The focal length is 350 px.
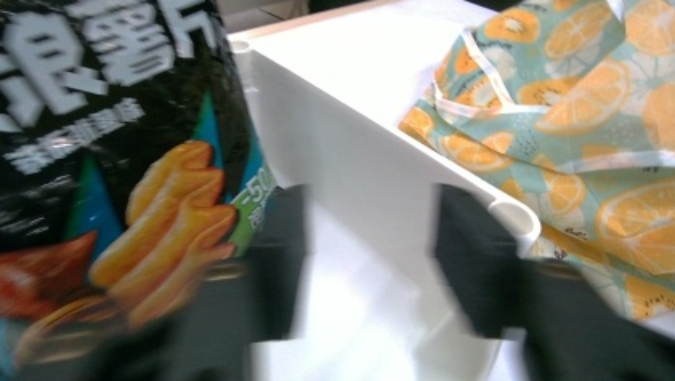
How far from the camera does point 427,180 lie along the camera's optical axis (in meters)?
0.153

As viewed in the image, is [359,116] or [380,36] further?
[380,36]

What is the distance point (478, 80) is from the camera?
0.857 feet

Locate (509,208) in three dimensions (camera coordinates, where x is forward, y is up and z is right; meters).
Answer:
(0.129, -0.007, 0.064)

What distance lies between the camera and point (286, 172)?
9.45 inches

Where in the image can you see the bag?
(119, 159)

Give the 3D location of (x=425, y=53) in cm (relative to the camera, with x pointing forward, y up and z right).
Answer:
(41.3, 16.3, 10.5)

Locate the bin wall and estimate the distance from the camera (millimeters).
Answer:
(359, 159), 179 millimeters

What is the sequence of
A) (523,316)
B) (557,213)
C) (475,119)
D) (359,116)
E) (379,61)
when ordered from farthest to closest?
(379,61) → (475,119) → (557,213) → (359,116) → (523,316)

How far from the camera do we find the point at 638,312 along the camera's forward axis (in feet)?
0.634

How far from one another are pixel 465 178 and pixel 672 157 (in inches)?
4.18

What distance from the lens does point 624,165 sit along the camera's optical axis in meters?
0.173

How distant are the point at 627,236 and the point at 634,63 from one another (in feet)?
0.305

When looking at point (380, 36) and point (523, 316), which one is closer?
point (523, 316)

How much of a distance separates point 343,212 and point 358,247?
2.3 cm

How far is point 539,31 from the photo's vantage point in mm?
287

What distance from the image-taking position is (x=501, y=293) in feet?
0.237

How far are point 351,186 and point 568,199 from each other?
0.396 feet

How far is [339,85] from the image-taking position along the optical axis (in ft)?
1.120
